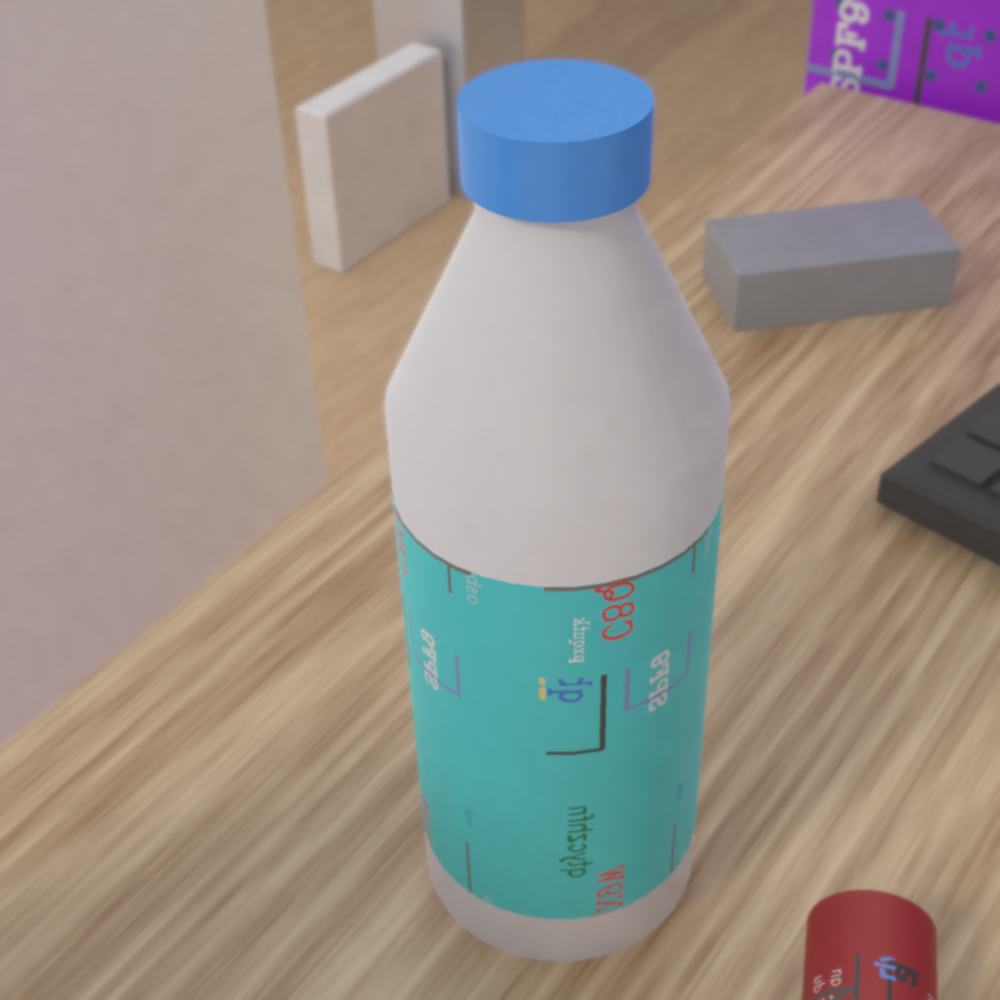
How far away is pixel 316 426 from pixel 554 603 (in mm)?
798

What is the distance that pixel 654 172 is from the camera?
2.42 m

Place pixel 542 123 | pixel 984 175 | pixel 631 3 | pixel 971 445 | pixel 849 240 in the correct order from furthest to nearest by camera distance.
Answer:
1. pixel 631 3
2. pixel 984 175
3. pixel 849 240
4. pixel 971 445
5. pixel 542 123

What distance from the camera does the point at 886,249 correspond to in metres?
0.50

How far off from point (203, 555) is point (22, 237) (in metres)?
0.28

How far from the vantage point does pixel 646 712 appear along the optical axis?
10.84 inches

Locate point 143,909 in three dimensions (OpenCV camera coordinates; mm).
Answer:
(-79, 91, 331)

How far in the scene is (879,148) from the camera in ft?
2.00

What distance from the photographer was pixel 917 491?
418 mm

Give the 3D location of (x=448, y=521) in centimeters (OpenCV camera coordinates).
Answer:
(-0.9, 0.4, 25.0)

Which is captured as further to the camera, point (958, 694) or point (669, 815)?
point (958, 694)

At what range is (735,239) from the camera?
50.8 cm

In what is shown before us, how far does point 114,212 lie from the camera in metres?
0.81

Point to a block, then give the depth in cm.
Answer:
[828, 263], 49.5 cm

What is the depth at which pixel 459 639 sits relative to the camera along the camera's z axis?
0.27 meters

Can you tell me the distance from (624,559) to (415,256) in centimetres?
202.6

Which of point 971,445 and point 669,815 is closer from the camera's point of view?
point 669,815

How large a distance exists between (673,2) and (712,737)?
2.85 metres
